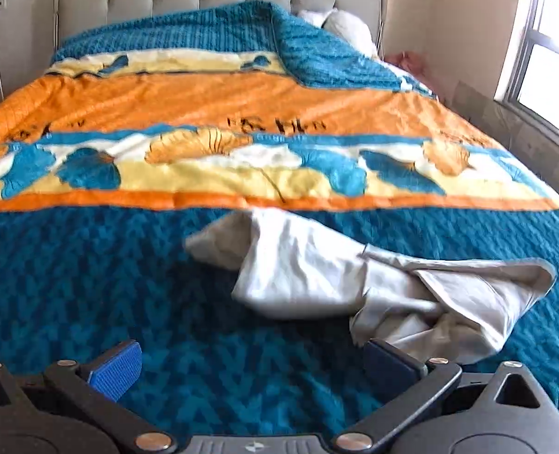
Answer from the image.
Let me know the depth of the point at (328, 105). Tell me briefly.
Estimated at 96.0 centimeters.
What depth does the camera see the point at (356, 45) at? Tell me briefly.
Maybe 149.0 centimeters.
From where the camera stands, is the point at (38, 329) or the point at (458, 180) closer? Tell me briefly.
The point at (38, 329) is nearer the lens.
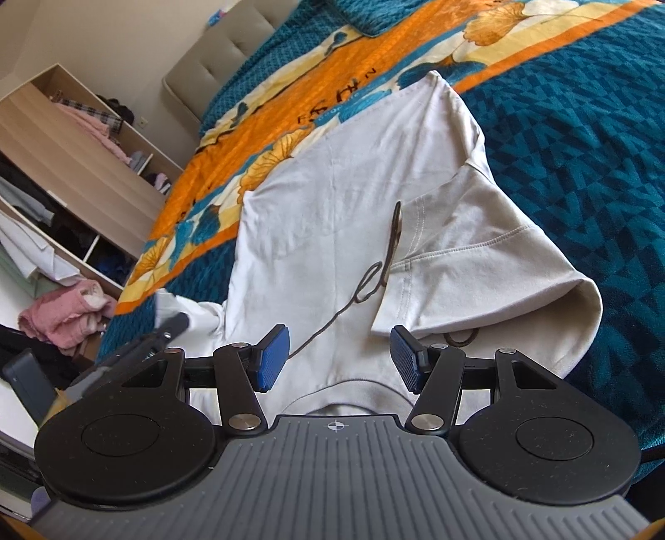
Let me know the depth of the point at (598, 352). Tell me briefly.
Estimated at 11.9 centimeters.
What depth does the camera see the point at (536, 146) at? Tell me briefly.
Maybe 25.1 centimeters.
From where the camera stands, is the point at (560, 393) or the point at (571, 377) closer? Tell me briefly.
The point at (560, 393) is nearer the lens.
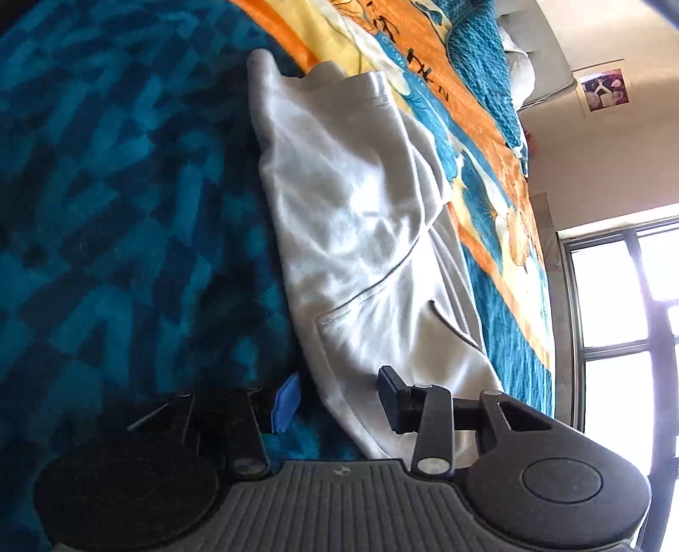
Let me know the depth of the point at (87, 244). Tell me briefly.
Estimated at 8.6 centimeters.
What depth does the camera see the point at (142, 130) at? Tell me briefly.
Maybe 10.2 centimeters.
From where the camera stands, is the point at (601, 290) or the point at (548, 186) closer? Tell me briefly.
The point at (601, 290) is nearer the lens.
